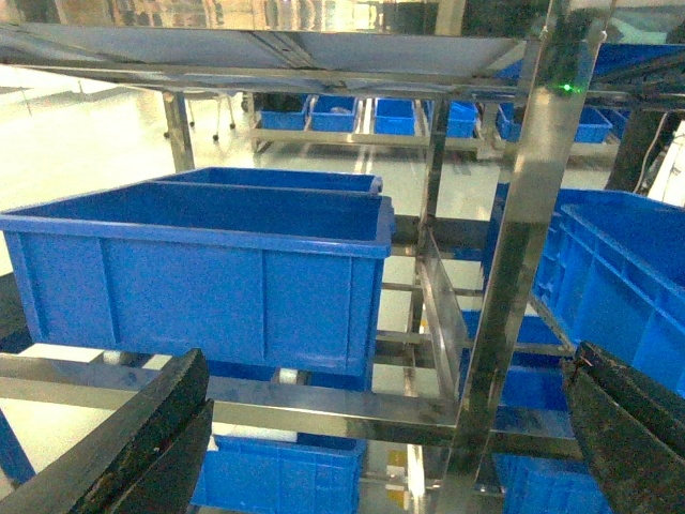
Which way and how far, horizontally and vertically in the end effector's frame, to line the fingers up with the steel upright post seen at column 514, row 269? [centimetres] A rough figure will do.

right by 13 centimetres, down by 11 centimetres

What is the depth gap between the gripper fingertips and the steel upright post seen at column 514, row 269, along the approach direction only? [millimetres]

approximately 231 millimetres

